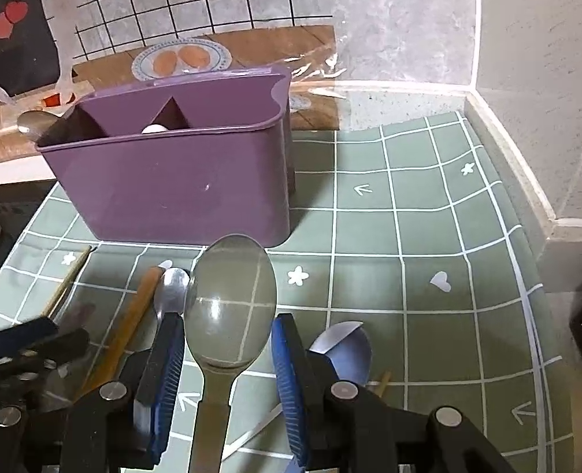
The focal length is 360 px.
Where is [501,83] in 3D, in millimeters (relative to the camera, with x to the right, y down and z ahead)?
(194, -131, 257)

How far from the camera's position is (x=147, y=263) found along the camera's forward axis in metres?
0.260

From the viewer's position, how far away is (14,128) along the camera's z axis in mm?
401

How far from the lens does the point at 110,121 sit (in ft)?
0.894

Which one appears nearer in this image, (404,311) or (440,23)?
(404,311)

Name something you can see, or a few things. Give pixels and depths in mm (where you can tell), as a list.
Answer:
- blue-handled spoon (340, 354)
- spoon bowl (36, 122): 218 mm
- green grid mat (432, 279): 231 mm
- purple utensil caddy (184, 180): 223 mm
- large metal spoon (230, 302): 115 mm

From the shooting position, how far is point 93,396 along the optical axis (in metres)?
0.069

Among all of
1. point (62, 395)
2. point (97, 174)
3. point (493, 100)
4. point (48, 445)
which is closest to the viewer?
point (48, 445)

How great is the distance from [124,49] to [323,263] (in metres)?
0.315

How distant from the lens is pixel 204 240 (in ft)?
0.874

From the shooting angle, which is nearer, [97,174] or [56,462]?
[56,462]

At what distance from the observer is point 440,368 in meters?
0.190

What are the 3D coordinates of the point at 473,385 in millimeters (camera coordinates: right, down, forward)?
(112, 86, 179)

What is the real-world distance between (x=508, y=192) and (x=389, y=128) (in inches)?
5.94

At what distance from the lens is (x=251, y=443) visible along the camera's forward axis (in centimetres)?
16.8

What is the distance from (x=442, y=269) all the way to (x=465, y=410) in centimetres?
9.9

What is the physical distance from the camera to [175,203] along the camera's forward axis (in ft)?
0.786

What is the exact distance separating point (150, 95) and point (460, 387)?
305 millimetres
